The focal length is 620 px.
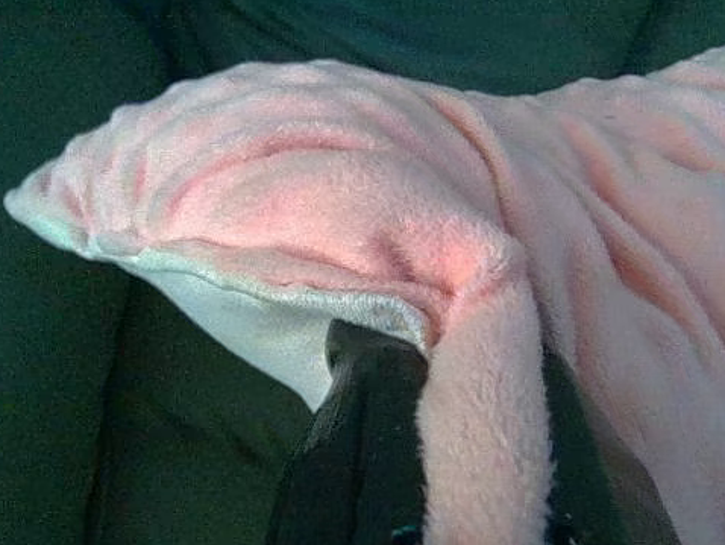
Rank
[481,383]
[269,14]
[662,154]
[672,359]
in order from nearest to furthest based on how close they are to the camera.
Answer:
[481,383] → [672,359] → [662,154] → [269,14]

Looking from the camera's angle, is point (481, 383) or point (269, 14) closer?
point (481, 383)

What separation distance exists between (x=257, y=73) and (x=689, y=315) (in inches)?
4.24

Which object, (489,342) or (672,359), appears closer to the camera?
(489,342)

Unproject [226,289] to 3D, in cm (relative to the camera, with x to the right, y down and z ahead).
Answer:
(-2.3, 0.3, 10.5)

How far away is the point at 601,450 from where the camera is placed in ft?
0.20

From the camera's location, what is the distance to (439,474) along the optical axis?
0.196 ft

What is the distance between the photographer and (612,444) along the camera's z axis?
63 millimetres

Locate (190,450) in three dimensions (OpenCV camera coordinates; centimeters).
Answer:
(-11.2, 11.6, 40.7)

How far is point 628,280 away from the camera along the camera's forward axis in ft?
0.38

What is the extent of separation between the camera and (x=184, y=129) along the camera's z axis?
0.452 ft

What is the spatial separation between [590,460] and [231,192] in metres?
0.08

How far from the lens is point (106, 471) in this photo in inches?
14.88

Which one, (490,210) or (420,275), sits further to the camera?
(490,210)

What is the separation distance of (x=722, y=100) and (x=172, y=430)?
1.224 ft

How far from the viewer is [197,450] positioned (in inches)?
16.08

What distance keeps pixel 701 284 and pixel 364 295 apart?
7.4 cm

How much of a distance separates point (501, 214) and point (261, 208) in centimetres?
4.4

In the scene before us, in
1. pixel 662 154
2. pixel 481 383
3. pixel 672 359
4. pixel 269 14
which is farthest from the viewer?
pixel 269 14

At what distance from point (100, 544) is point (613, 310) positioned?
336 mm

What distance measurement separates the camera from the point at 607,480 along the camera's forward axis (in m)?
0.06

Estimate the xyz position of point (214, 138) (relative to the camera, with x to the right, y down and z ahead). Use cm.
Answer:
(-3.0, -2.7, 12.7)

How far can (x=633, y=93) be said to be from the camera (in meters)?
0.17
